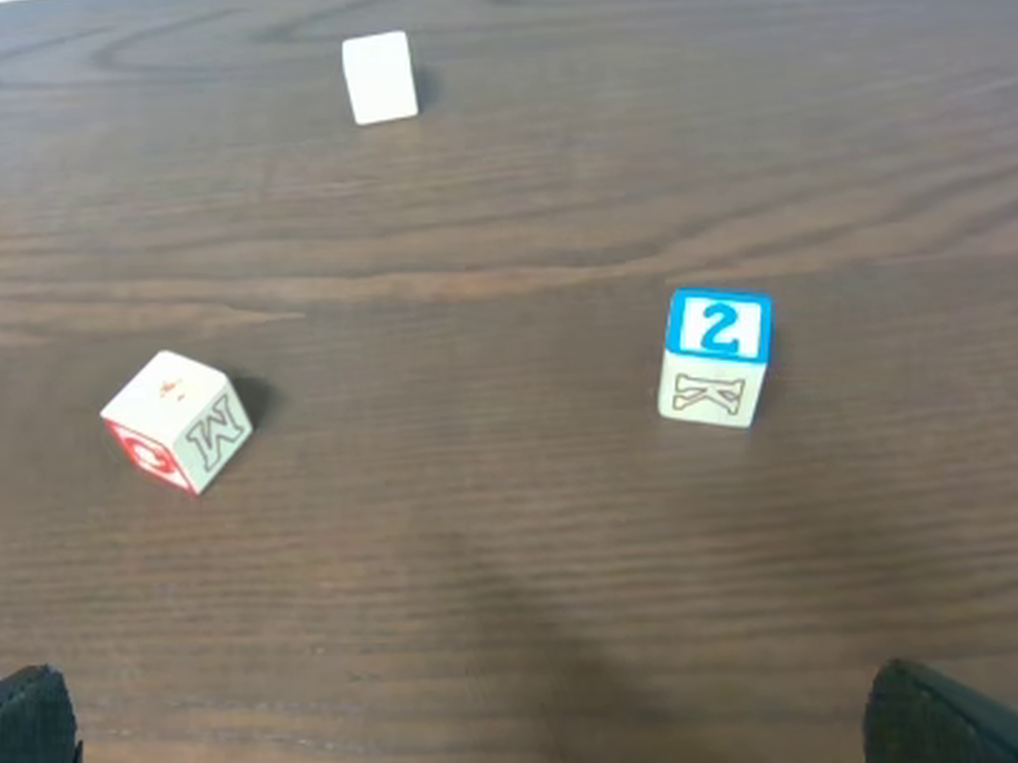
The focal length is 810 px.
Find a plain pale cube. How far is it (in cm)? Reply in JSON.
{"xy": [378, 73], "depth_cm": 38.6}
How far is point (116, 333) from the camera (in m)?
0.32
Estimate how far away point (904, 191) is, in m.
0.32
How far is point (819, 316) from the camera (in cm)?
28.4
